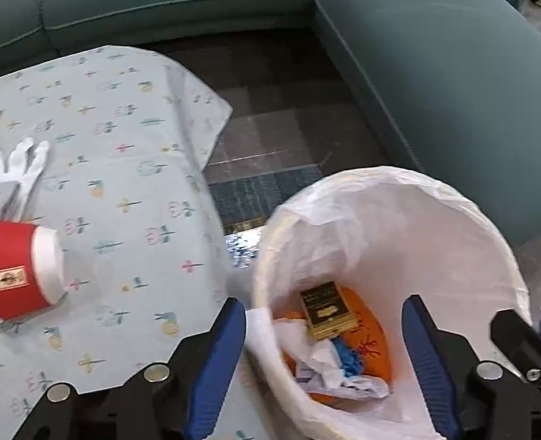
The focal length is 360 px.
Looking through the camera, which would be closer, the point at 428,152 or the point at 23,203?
the point at 23,203

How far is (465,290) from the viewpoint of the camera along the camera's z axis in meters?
0.333

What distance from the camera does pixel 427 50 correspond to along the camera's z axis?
542mm

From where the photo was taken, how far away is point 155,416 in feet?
0.218

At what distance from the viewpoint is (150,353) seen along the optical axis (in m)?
0.235

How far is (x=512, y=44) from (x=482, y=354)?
2.390 ft

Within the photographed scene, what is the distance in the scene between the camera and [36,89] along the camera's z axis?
339 millimetres

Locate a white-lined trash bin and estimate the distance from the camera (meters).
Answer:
[505, 250], 0.282 meters

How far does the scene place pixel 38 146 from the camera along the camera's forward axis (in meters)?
0.297

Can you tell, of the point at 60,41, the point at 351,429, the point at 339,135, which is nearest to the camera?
the point at 351,429

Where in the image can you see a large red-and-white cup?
(11, 270)

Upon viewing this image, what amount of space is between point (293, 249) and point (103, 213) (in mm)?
166

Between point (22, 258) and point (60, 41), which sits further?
point (60, 41)

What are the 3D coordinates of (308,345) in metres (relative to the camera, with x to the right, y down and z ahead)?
(0.040, 0.142, 0.385)

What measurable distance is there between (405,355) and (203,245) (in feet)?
0.933

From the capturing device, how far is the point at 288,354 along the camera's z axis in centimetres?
38.9

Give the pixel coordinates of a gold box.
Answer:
(327, 305)

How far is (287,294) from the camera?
42.6cm

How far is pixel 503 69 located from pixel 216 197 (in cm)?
67.9

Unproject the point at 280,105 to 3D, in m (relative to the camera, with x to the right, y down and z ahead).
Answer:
(0.024, -0.321, 0.968)
